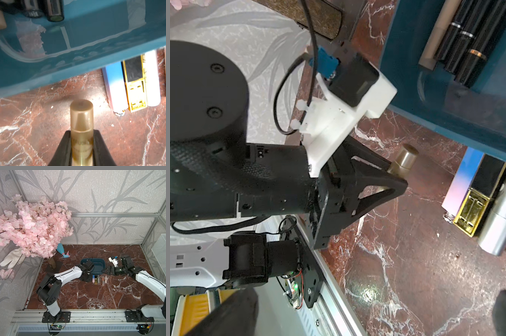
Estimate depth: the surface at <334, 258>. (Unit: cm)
~44.9 centimeters
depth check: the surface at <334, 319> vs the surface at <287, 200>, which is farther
the surface at <334, 319>
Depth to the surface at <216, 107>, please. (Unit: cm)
~13.1 centimeters
